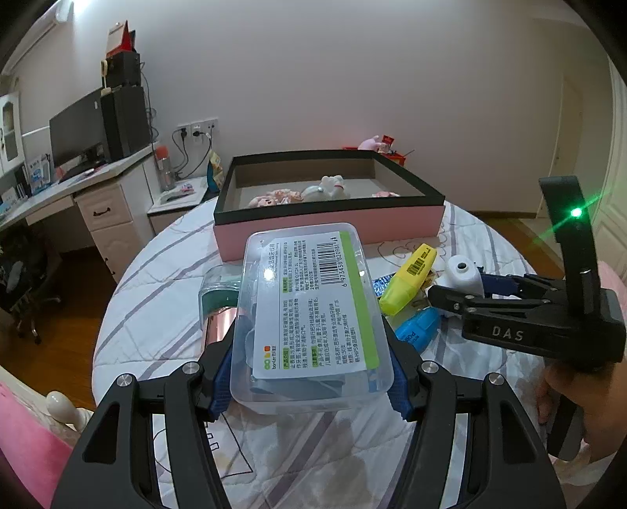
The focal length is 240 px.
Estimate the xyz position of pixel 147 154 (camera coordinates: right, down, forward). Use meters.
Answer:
(-0.824, -0.531, 0.960)

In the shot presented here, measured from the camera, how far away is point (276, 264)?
10.5 centimetres

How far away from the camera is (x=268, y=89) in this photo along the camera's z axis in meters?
1.070

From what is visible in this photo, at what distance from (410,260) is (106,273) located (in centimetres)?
181.3

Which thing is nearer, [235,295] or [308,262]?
[308,262]

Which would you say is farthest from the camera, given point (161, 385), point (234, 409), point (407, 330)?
point (407, 330)

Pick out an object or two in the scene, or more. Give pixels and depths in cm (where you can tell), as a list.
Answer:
- clear plastic case (309,317)
- teal-and-copper tube (218,309): 15.3 cm
- round table (157,297): 20.5 cm

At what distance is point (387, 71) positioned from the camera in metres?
1.068

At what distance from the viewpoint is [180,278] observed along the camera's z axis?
0.228 metres

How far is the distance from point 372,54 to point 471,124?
947 mm

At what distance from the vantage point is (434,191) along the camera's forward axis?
28.3 cm

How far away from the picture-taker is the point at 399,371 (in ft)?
0.242

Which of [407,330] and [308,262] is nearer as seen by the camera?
[308,262]

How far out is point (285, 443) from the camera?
11.3 centimetres

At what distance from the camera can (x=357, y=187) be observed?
1.354 feet

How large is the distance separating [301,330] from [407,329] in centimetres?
11.5

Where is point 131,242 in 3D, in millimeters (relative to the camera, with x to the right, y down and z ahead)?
(-819, -69, 908)

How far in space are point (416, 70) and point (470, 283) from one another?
1610mm
